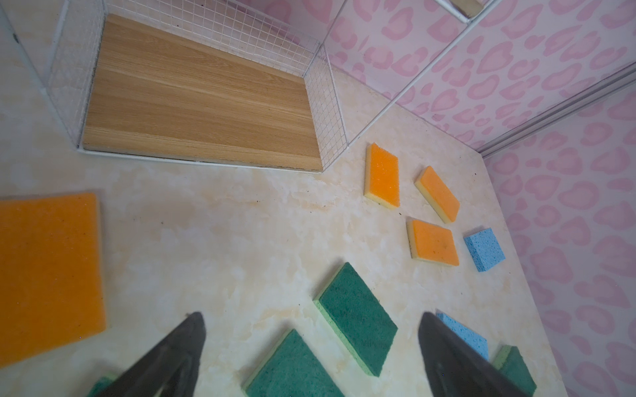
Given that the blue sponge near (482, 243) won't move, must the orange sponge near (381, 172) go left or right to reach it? Right
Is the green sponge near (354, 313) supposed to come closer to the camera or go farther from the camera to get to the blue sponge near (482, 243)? Farther
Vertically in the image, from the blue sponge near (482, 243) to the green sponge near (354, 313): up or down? Down
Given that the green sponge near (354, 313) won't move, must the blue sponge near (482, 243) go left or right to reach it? Left
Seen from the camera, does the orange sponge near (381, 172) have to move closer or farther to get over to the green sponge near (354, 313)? Closer
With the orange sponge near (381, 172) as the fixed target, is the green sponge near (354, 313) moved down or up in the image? Up
